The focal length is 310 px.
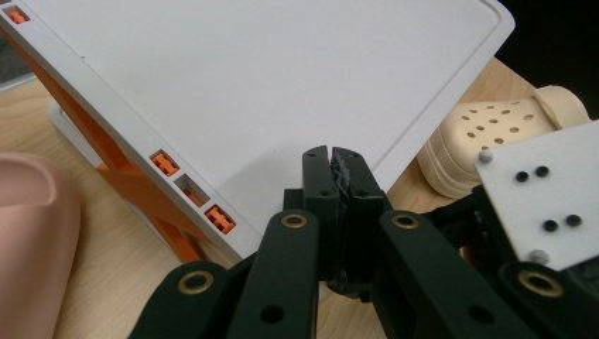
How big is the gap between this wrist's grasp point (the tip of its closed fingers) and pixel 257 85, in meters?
0.05

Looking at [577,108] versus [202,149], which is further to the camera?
[577,108]

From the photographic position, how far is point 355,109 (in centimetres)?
13.5

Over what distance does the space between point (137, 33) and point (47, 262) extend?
166mm

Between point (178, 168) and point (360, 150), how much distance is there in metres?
0.07

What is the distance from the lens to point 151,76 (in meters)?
0.12

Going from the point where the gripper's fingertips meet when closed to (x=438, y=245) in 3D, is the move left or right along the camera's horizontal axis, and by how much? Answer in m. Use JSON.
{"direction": "right", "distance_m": 0.019}

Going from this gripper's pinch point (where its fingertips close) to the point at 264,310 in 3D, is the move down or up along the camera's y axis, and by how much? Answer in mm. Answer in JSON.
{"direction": "down", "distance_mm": 21}

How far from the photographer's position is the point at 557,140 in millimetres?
134

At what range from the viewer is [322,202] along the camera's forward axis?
3.01 inches

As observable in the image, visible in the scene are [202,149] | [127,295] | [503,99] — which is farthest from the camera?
[503,99]

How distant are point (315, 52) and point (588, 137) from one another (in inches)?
4.83

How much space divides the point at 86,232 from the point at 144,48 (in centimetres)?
18.7

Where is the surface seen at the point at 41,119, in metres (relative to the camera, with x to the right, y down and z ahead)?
(-0.233, -0.045, 0.274)

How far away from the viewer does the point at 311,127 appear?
12.4cm

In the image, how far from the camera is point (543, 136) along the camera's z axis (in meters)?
0.14

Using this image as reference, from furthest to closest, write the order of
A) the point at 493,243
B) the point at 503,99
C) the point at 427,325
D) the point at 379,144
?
the point at 503,99 > the point at 493,243 > the point at 379,144 > the point at 427,325

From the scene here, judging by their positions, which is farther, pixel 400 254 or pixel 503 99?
pixel 503 99

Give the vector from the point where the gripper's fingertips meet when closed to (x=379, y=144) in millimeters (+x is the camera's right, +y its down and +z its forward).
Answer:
(24, -12, 17)

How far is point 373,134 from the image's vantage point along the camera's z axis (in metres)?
0.13

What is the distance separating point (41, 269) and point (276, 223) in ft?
0.66

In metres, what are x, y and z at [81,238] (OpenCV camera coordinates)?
(-0.170, 0.053, 0.237)

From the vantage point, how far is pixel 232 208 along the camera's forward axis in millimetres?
100

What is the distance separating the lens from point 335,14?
16.3 centimetres

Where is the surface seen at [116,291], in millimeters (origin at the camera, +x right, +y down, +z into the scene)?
(-136, 91, 226)

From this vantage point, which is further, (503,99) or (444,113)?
(503,99)

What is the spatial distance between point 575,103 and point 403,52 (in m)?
0.25
